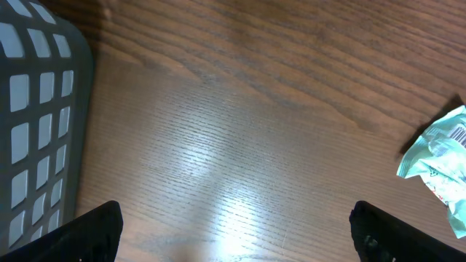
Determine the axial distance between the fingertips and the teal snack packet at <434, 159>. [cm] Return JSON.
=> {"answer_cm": 13.1}
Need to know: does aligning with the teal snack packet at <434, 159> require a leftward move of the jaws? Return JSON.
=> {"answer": false}
